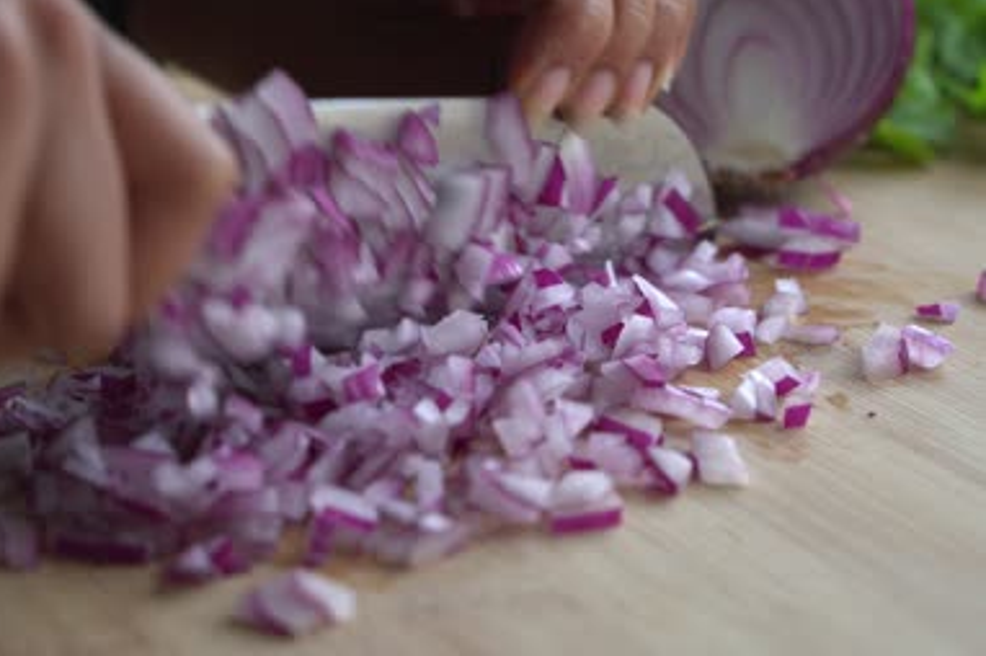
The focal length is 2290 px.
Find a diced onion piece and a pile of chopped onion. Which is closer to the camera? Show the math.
Diced onion piece: at (298, 605), depth ≈ 37.5 cm
Pile of chopped onion: at (396, 362), depth ≈ 44.6 cm
Depths: 37.5 < 44.6
Closer to the camera: diced onion piece
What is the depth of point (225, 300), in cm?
40.4
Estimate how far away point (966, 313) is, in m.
0.51
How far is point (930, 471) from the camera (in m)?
0.43
